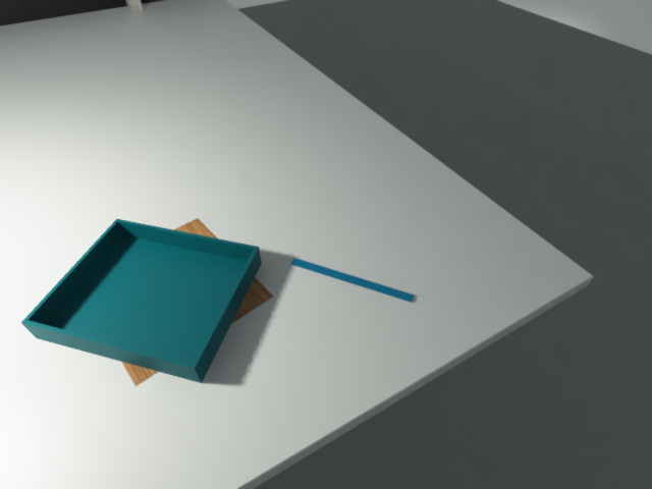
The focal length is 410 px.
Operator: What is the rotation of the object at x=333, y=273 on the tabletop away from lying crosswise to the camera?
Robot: ~23°.
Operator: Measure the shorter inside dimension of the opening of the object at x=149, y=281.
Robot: ~222 mm.
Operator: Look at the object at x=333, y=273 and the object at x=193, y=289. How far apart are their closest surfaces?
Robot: ~53 mm.
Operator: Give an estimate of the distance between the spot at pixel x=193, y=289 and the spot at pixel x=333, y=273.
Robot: ~241 mm.
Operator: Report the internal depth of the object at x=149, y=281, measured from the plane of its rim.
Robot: ~37 mm.
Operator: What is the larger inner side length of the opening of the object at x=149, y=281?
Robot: ~269 mm.
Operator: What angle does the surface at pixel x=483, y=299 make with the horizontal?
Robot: ~0°.
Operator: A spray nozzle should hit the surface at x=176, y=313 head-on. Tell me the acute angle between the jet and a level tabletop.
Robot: ~90°.
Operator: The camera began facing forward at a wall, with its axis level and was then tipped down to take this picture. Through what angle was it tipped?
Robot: ~46°.
